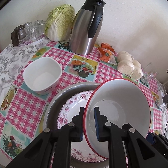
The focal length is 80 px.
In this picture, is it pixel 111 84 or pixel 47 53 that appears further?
pixel 47 53

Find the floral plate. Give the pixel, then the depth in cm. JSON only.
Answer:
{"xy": [74, 103], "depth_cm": 18.8}

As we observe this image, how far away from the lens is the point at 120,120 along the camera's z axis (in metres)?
0.132

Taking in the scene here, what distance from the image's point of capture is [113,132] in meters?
0.060

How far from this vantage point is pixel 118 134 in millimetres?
56

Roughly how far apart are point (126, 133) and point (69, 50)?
39.1 cm

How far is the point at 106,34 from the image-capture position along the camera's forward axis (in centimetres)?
41.2

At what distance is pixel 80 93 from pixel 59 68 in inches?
3.70

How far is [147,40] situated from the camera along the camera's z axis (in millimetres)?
327

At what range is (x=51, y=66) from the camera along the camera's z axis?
23.7 cm

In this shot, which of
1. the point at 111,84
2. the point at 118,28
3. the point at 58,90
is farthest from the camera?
the point at 118,28

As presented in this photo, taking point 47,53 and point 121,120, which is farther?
point 47,53

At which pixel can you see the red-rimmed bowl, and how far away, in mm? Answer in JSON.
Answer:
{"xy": [118, 103], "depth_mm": 142}

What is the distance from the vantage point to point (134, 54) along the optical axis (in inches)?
17.91

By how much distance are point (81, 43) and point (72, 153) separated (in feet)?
1.217

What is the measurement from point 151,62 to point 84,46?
1.727 ft

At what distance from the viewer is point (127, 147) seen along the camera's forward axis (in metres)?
0.048

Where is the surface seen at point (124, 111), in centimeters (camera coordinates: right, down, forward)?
(8.0, 5.4, 13.7)

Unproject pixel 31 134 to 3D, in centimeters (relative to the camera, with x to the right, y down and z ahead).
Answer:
(-15.2, 13.8, 15.0)
